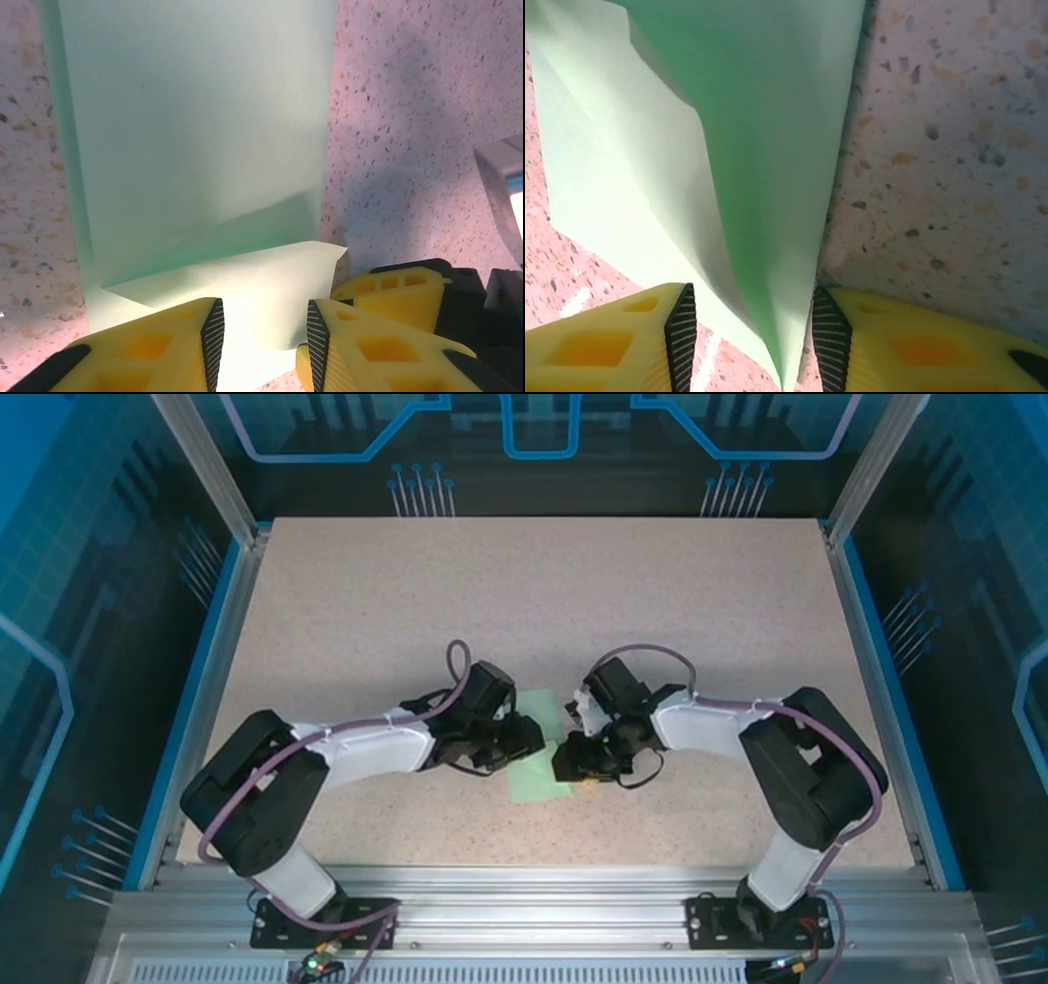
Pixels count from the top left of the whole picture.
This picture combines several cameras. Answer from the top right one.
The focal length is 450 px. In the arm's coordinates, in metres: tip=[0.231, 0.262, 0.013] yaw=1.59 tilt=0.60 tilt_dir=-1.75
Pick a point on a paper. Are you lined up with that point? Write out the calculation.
Paper: pixel (727, 10)
Where the gripper would land if lowered straight down: (771, 290)
Offset right in the picture ≈ -0.009 m
Offset up in the picture ≈ 0.059 m
Picture right, in the arm's axes = (cos(yaw), sin(yaw)) = (cos(1.59), sin(1.59)) = (-0.019, 1.000)
Picture up, in the arm's axes = (-sin(yaw), cos(yaw)) = (-1.000, -0.019)
Move = offset right × picture right + offset up × picture up = -0.009 × (-0.019, 1.000) + 0.059 × (-1.000, -0.019) = (-0.059, -0.010) m
New position = tip + move = (0.231, 0.262) + (-0.059, -0.010) = (0.172, 0.252) m
Distance to move = √((-0.059)² + (-0.010)²) = 0.060 m
Lined up (within 0.02 m)? 0.060 ≥ 0.02, so no
